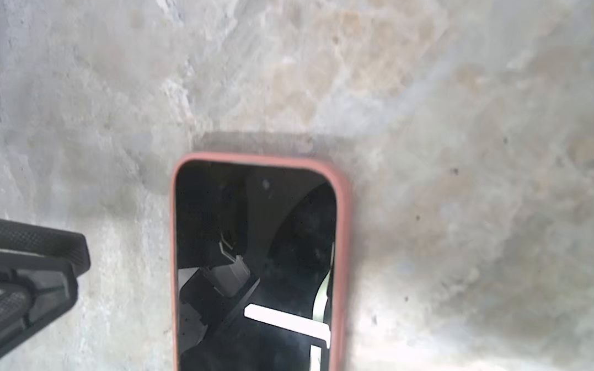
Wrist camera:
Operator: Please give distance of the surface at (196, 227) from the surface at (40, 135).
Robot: It's about 11.7 centimeters.
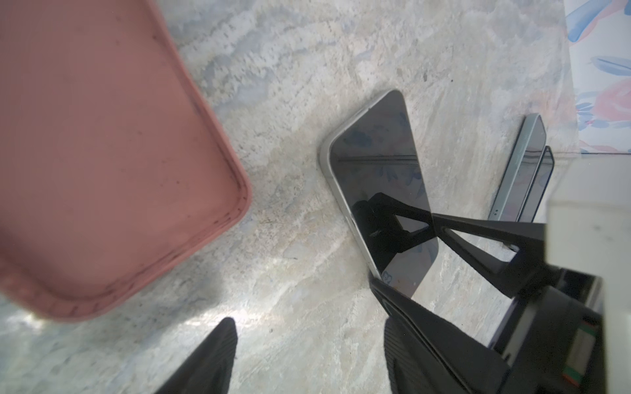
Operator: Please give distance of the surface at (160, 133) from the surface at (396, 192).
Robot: It's about 13.8 centimeters.
